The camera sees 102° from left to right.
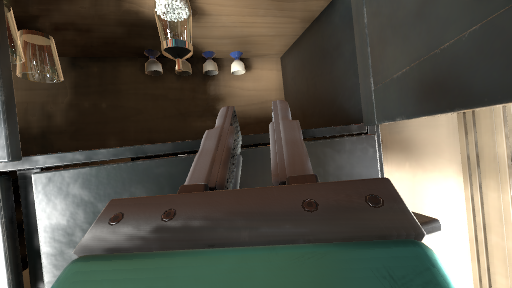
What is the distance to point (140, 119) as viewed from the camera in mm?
601

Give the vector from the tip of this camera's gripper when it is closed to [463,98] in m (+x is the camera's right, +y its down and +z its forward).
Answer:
(0.152, -0.016, 0.000)

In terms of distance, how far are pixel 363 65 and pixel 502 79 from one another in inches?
9.11

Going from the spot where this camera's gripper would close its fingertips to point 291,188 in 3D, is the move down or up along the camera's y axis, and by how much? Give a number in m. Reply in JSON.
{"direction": "down", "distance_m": 0.032}

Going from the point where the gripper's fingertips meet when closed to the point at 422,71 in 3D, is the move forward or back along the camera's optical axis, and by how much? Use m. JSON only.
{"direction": "forward", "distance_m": 0.042}

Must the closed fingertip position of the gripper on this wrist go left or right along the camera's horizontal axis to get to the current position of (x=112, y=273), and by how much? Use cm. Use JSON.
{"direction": "left", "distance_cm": 3.6}

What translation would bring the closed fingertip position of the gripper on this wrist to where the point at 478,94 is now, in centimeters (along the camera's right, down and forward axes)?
(15.0, -1.6, -1.2)

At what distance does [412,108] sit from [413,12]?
0.303 ft

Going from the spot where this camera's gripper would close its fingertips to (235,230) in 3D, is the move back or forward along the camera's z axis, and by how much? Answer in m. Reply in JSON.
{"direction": "back", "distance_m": 0.095}

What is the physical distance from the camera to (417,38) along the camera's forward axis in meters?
0.200

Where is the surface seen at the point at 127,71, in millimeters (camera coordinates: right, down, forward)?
(-367, -207, 595)

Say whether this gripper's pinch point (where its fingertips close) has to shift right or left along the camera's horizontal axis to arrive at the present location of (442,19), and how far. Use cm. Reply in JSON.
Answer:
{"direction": "right", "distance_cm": 15.0}

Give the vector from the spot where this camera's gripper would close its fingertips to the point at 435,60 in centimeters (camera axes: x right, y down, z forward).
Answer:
(15.2, -5.4, 2.4)

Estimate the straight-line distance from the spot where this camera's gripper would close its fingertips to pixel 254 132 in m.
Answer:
0.539

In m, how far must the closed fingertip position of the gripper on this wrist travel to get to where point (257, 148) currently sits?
0.155

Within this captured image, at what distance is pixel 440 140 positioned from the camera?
2.003ft

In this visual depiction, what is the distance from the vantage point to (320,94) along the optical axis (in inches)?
20.33

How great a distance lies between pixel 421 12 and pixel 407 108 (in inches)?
3.54

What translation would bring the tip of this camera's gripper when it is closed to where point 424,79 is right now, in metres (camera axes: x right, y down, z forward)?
(0.156, -0.042, 0.041)

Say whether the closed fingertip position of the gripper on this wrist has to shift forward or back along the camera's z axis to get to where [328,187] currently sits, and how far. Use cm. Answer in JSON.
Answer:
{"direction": "back", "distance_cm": 8.8}
